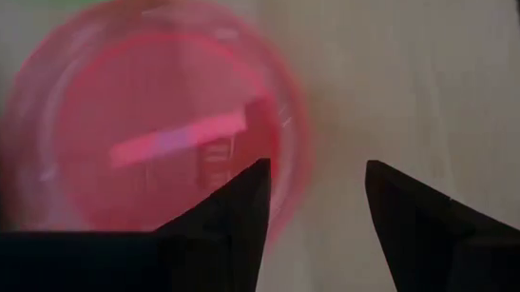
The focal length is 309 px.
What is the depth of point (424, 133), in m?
0.182
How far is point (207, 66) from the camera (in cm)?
17.2
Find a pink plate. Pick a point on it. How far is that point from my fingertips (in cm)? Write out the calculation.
Where the fingertips would meet: pixel (324, 177), depth ≈ 11.0 cm
Pink plate: pixel (152, 121), depth ≈ 17.0 cm
Forward = object depth - fingertip depth = 17.0 - 11.0 = 6.0 cm
Right of the fingertips ≈ -9.0 cm
Down from the fingertips ≈ -2.1 cm
Distance = √(forward² + right² + down²) = √(6.0² + (-9.0)² + (-2.1)²) = 11.0 cm
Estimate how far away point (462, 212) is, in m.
0.068
